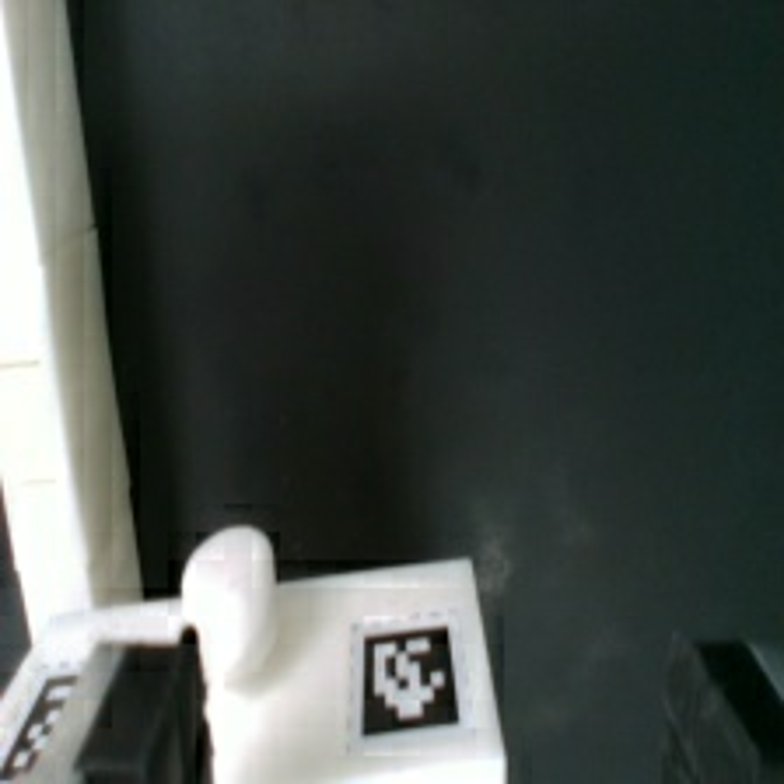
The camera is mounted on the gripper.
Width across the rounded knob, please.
Approximately 1.9 cm
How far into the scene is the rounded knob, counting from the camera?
Approximately 11.4 cm
